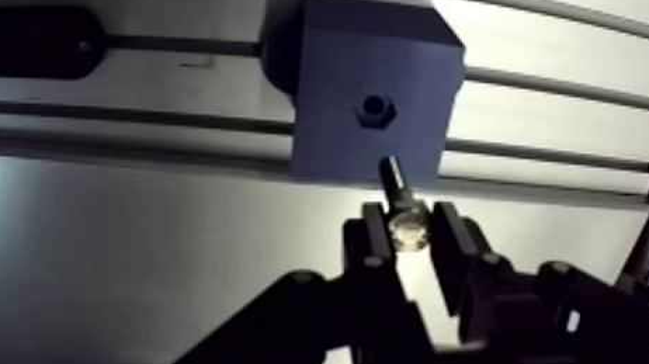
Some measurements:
Depth of the slotted aluminium table at (x=142, y=253) from the viewer, in cm? Format: JSON
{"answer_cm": 37.8}
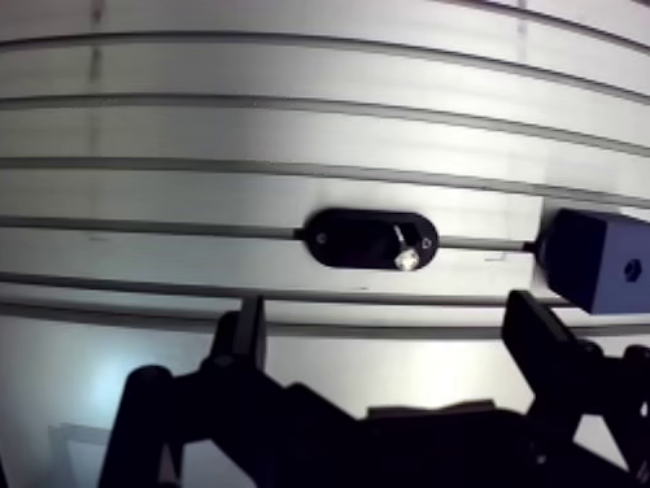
Depth of the slotted table at (x=206, y=129) from the viewer, in cm? Format: JSON
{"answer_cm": 36.2}
